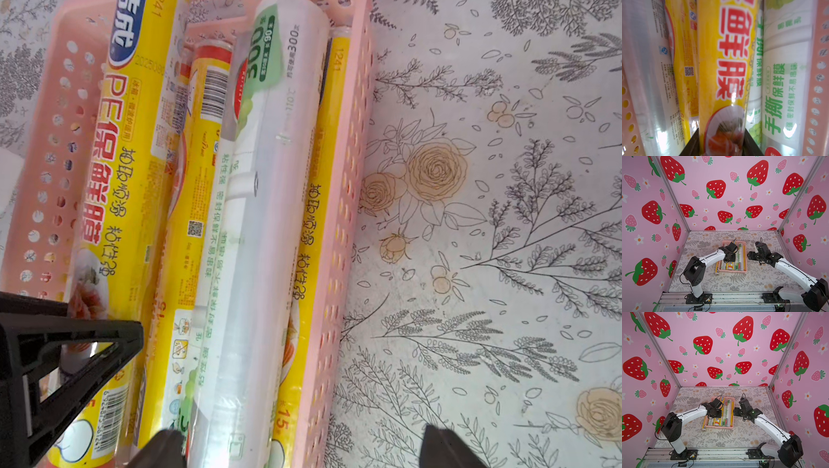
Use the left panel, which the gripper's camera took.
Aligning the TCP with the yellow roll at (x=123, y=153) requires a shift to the left.
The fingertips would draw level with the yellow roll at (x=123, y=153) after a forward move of 16.0 centimeters.
